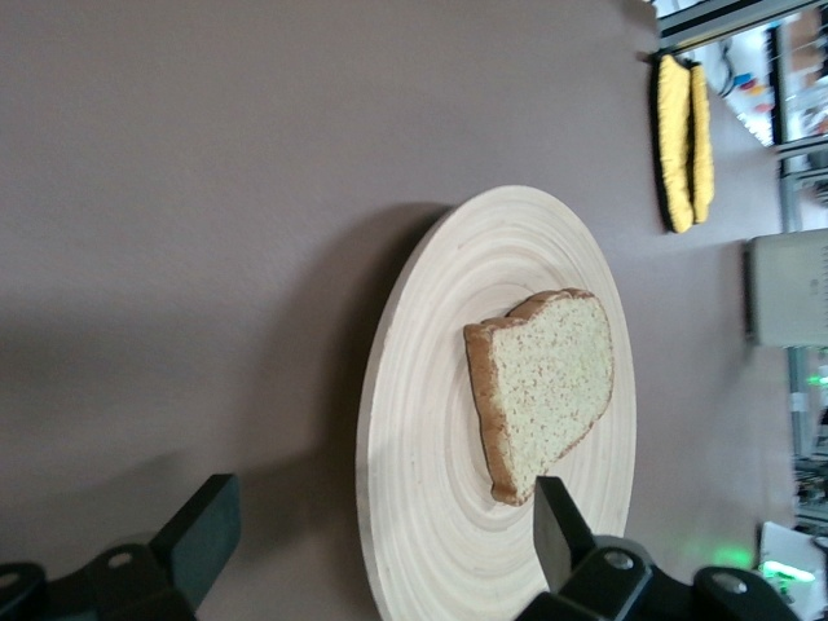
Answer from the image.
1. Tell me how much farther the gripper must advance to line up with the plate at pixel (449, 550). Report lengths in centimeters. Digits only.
10.4
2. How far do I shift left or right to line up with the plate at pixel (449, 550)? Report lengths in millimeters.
right: 27
